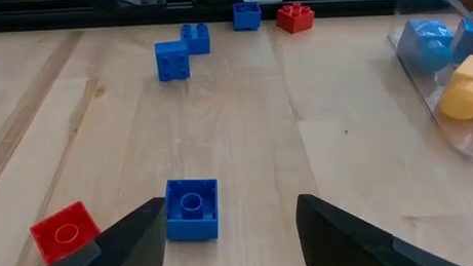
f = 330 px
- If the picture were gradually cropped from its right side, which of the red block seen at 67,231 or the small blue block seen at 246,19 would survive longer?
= the red block
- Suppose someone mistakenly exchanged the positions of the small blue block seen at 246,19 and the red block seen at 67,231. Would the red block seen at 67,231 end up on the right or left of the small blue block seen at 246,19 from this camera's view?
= right
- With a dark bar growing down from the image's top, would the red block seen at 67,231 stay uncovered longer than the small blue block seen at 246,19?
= yes
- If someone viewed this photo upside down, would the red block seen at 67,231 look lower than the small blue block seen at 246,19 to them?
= no
